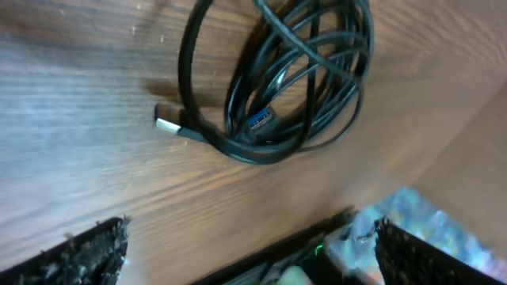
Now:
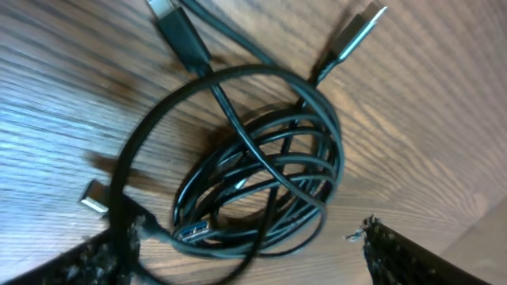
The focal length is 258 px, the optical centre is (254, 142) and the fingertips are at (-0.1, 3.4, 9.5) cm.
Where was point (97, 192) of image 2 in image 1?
[164, 115]
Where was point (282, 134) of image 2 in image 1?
[309, 16]
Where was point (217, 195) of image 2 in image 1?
[263, 92]
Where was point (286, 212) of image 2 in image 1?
[324, 100]
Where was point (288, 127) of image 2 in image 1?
[313, 8]
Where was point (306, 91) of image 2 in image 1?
out of view
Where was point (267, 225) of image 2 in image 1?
[311, 115]
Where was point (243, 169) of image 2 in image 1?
[281, 61]
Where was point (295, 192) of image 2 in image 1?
[333, 71]
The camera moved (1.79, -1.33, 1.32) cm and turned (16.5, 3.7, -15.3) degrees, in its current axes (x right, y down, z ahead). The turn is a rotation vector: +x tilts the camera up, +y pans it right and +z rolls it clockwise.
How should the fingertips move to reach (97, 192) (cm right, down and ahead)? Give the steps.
Same point in image 1: (164, 115)
Lens distortion: small
Corrected for the turn = (164, 115) rotated by (-16.5, -3.7, 15.3) degrees = (146, 163)
Disparity in x = 146 − 97 = 49 px
Pixels from centre = 146 − 254 = -108 px
Depth = (focal length × move right − pixels from centre × move ahead) ÷ disparity = (258 × 1.79 − (-108) × 1.32) ÷ 49 = (461.82 − (-142.56)) ÷ 49 = 604.38 ÷ 49 = 12.3 cm
Right of the camera = (x − centre x) × depth ÷ focal length = (97 − 254) × 12.3 ÷ 258 = -7.5 cm
Down from the camera = (y − centre y) × depth ÷ focal length = (192 − 142) × 12.3 ÷ 258 = 2.4 cm
From the fingertips = (right, down, depth) − fingertips = (-7.5, 2.4, 12.3) − (-0.1, 3.4, 9.5) = (-7.4, -1.0, 2.8) cm
Would the fingertips close on that exact spot? no
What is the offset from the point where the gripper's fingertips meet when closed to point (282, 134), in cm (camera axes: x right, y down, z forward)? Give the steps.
Same point in image 1: (309, 16)
Lens distortion: small
Corrected for the turn = (309, 16) rotated by (-16.5, -3.7, 15.3) degrees = (307, 114)
Disparity in x = 307 − 282 = 25 px
Pixels from centre = 307 − 254 = 53 px
Depth = (focal length × move right − pixels from centre × move ahead) ÷ disparity = (258 × 1.79 − 53 × 1.32) ÷ 25 = (461.82 − 69.96) ÷ 25 = 391.86 ÷ 25 = 15.7 cm
Right of the camera = (x − centre x) × depth ÷ focal length = (282 − 254) × 15.7 ÷ 258 = 1.7 cm
Down from the camera = (y − centre y) × depth ÷ focal length = (134 − 142) × 15.7 ÷ 258 = -0.5 cm
From the fingertips = (right, down, depth) − fingertips = (1.7, -0.5, 15.7) − (-0.1, 3.4, 9.5) = (1.8, -3.9, 6.2) cm
Would the fingertips close on that exact spot? no
